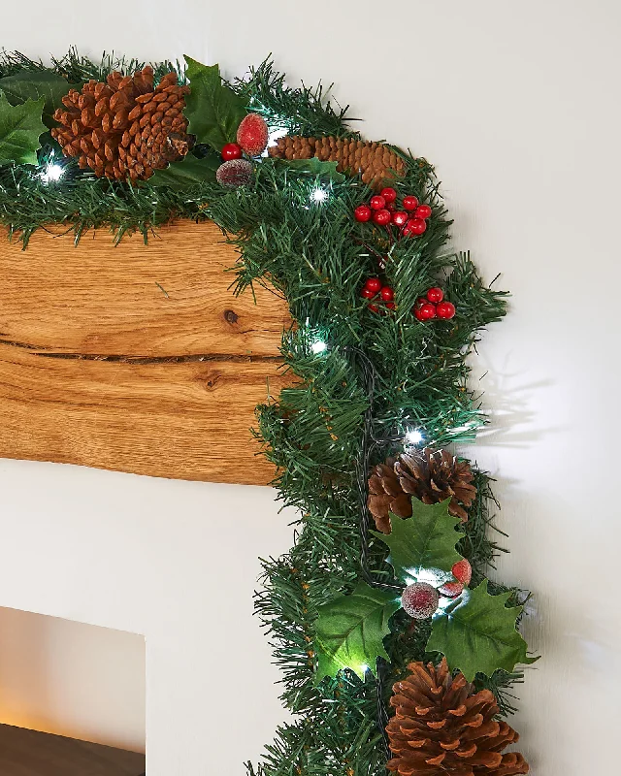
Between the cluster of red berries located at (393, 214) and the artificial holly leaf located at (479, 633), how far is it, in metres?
I'd say 0.251 m.
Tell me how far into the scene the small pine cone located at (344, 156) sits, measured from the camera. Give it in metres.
That's 0.713 m.
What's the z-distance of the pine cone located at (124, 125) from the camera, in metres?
0.745 m, roughly.
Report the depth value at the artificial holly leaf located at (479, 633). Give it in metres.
It's about 0.675 m away.
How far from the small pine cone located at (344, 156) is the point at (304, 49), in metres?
It comes to 0.082 m.
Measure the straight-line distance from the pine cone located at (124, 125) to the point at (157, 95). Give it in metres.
That's roughly 0.029 m.
